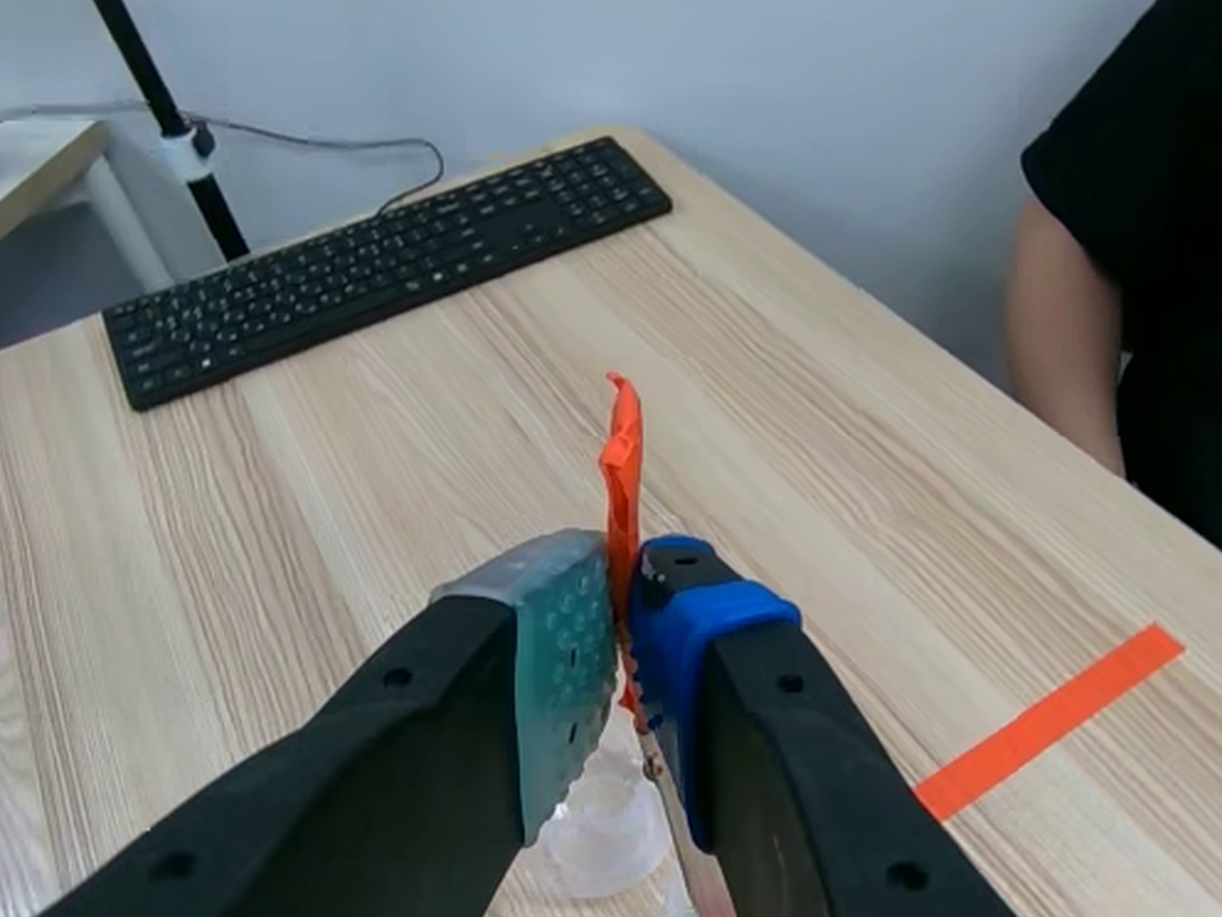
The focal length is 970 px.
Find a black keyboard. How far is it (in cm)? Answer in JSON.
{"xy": [186, 338], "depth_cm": 67.6}
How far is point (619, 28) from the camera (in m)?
0.802
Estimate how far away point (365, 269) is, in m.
0.716
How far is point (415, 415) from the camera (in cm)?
63.0
